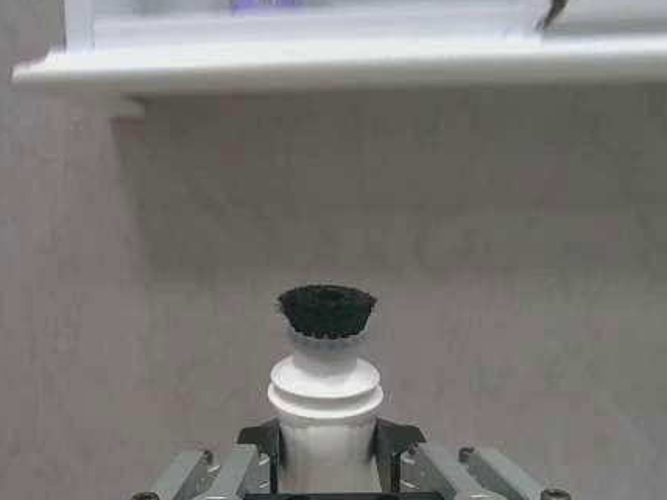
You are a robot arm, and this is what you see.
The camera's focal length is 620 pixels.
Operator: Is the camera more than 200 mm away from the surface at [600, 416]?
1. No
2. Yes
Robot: 2. Yes
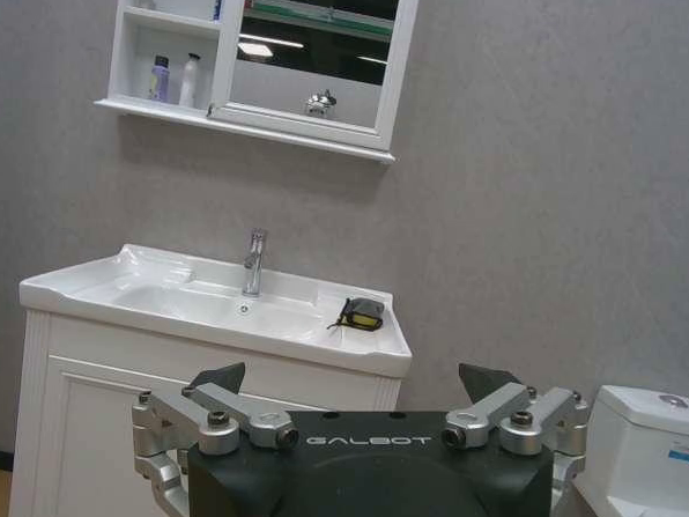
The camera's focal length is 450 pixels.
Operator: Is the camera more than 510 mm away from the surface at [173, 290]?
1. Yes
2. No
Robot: 1. Yes
